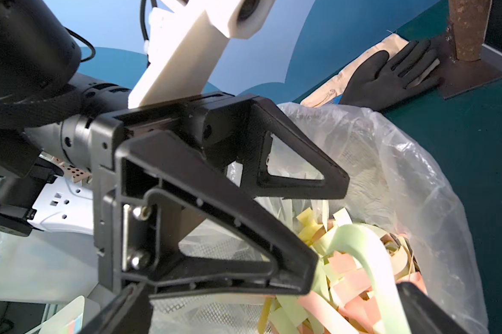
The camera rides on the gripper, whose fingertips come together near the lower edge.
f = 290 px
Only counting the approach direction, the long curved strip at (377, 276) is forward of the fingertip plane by 0.7 cm.
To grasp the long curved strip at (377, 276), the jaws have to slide right.
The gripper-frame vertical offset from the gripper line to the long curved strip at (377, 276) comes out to 0.3 cm up.
